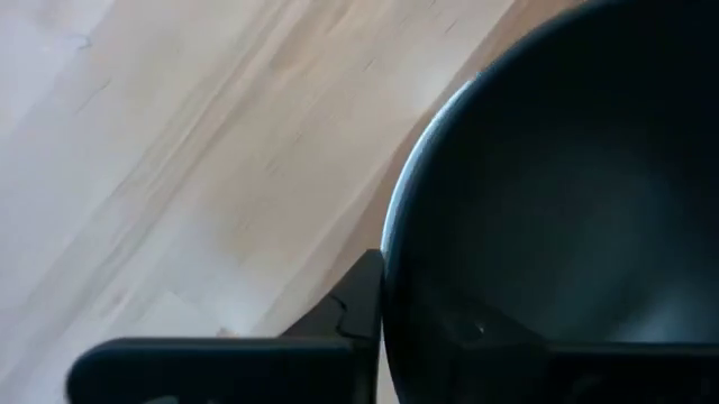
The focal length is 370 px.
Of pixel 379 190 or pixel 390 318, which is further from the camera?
pixel 379 190

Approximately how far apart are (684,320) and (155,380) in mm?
163

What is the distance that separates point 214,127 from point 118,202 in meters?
0.055

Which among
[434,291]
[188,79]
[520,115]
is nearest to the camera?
[434,291]

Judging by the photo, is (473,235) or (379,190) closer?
(473,235)

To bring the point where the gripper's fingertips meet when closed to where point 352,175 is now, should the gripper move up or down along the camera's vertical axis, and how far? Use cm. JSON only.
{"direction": "up", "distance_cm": 3.3}

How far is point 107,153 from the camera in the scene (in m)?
0.161

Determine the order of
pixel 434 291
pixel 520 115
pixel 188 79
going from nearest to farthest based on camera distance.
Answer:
pixel 434 291 < pixel 520 115 < pixel 188 79

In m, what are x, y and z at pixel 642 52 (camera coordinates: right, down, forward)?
(0.084, -0.046, 0.107)

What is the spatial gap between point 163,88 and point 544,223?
0.165m

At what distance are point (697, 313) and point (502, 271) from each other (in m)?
0.073

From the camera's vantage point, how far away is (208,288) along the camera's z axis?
172 mm

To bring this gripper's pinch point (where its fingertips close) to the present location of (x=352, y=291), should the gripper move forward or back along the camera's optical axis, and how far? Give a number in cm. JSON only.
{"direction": "back", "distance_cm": 3.2}

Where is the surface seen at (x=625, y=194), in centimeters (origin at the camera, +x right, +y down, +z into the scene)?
(9.0, -0.4, 12.3)

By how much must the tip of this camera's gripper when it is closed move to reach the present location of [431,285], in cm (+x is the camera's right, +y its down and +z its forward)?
(0.5, -0.1, -3.0)

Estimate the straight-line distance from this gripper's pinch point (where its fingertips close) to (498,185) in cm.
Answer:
4.1

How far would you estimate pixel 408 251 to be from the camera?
102mm

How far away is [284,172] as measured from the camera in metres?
0.171

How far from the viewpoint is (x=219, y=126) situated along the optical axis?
166mm

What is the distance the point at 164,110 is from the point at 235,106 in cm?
3.1

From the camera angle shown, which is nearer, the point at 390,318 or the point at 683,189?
the point at 390,318

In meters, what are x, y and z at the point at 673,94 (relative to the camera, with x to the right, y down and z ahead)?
(0.099, -0.035, 0.114)

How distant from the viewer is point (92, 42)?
0.156 meters

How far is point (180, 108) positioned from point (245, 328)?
0.108 m

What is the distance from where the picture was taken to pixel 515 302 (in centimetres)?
12.0

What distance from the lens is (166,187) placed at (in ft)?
0.543

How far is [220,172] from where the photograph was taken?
16.8 centimetres
